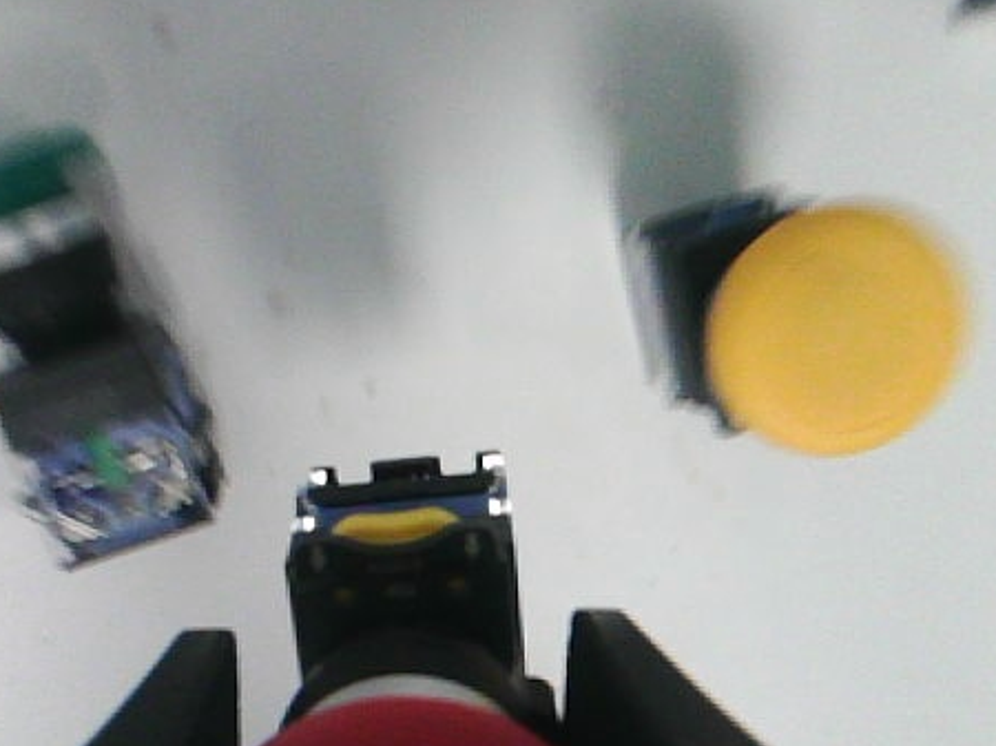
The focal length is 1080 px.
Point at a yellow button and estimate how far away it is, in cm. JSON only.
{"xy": [835, 333], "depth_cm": 16.6}
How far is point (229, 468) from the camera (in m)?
0.24
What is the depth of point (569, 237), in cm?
23.4
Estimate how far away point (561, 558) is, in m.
0.25
